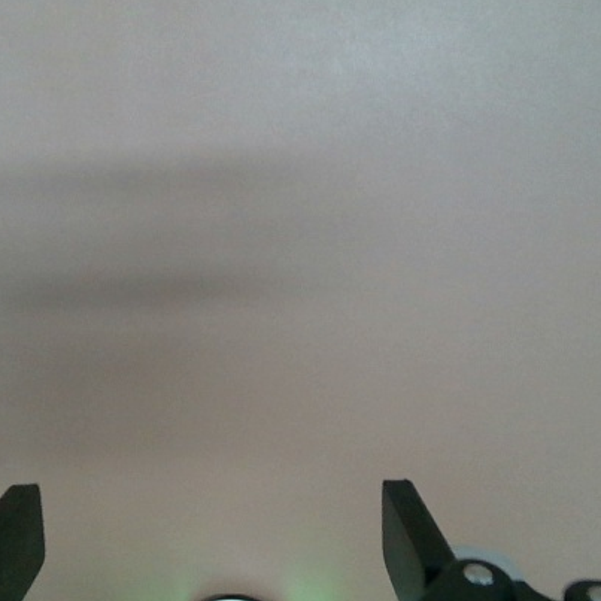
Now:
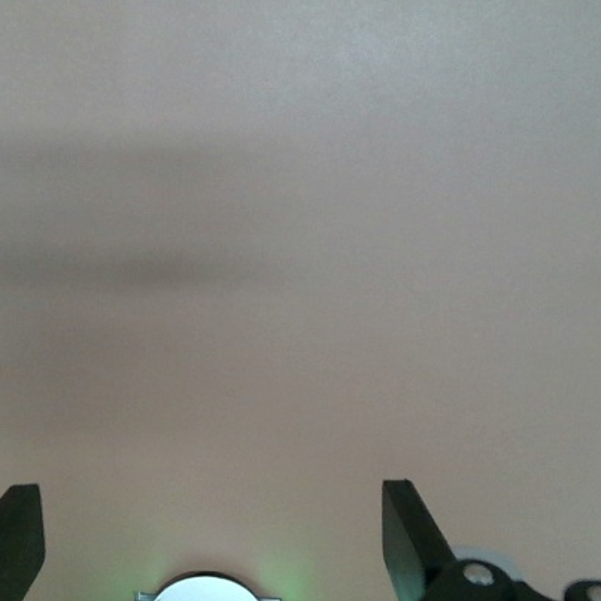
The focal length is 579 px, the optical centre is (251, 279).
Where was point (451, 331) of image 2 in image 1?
[468, 341]
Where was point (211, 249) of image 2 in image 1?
[216, 269]
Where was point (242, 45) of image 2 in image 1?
[235, 64]
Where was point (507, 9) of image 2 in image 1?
[503, 8]
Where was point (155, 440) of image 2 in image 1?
[173, 462]
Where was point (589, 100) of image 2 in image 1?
[597, 95]
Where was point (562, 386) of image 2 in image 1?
[591, 394]
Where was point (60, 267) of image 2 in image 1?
[70, 293]
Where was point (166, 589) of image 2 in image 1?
out of view
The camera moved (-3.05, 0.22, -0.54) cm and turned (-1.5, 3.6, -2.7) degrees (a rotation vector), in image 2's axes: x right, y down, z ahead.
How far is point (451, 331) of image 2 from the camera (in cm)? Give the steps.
In image 1: (468, 341)
Lens distortion: small
Without the rotation = (468, 341) rotated by (1.5, -3.6, 2.7) degrees = (424, 334)
Parallax in x = 424 - 451 = -27 px
Pixels from centre = 424 - 251 = 173 px
Depth = (focal length * move right - pixels from centre * move ahead) / parallax = (579 * (-3.05) - 173 * (-0.54)) / (-27) = (-1765.95 - (-93.42)) / (-27) = -1672.53 / (-27) = 61.9 cm
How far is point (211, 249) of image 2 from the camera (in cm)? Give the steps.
In image 1: (216, 269)
Lens distortion: small
Without the rotation = (216, 269) rotated by (1.5, -3.6, 2.7) degrees = (180, 251)
Parallax in x = 180 - 211 = -31 px
Pixels from centre = 180 - 251 = -71 px
Depth = (focal length * move right - pixels from centre * move ahead) / parallax = (579 * (-3.05) - (-71) * (-0.54)) / (-31) = (-1765.95 - 38.34) / (-31) = -1804.29 / (-31) = 58.2 cm
